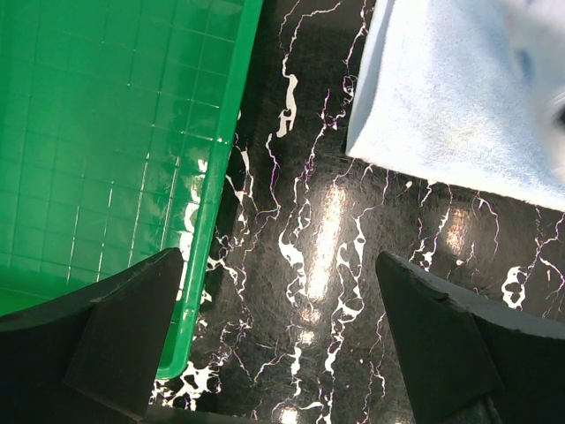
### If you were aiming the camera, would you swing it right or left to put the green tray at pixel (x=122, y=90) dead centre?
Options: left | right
left

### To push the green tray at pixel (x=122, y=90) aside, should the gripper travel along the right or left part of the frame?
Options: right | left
left

